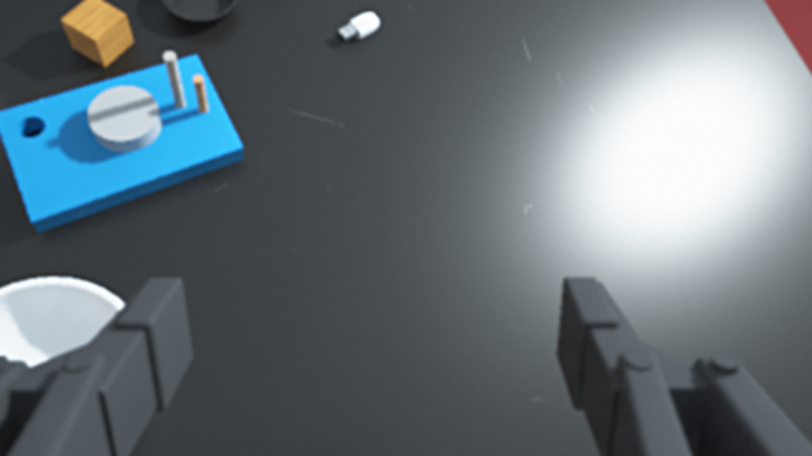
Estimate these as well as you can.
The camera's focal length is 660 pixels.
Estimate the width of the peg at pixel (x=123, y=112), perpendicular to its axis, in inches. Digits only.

1.6

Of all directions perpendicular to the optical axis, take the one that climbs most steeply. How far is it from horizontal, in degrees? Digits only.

26

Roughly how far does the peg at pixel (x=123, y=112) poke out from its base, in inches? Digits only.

0.5

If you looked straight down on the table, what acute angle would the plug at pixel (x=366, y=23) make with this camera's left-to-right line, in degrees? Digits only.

41

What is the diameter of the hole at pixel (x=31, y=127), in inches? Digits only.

0.6

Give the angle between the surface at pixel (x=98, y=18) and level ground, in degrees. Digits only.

0

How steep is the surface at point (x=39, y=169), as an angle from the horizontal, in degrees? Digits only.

0

